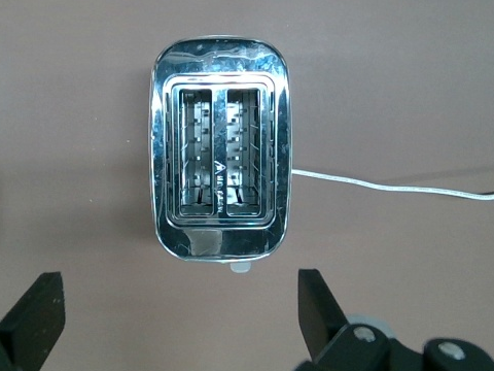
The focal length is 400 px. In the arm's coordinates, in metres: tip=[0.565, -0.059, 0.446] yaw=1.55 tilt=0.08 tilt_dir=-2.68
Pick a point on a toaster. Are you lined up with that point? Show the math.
Toaster: at (219, 157)
Spot straight below the gripper: (205, 171)
Offset right in the image ~ 0.018 m
Offset up in the image ~ 0.019 m
Image right, in the arm's axes = (cos(yaw), sin(yaw)) = (cos(1.55), sin(1.55)) = (0.021, 1.000)
Image up, in the arm's axes = (-sin(yaw), cos(yaw)) = (-1.000, 0.021)
Move = offset right * image right + offset up * image up = 0.018 * (0.021, 1.000) + 0.019 * (-1.000, 0.021) = (-0.019, 0.018) m
Goal = tip + move = (0.565, -0.059) + (-0.019, 0.018) = (0.546, -0.041) m
Distance to move = sqrt((-0.019)**2 + 0.018**2) = 0.026 m
Lined up (within 0.02 m)? 0.026 >= 0.02, so no
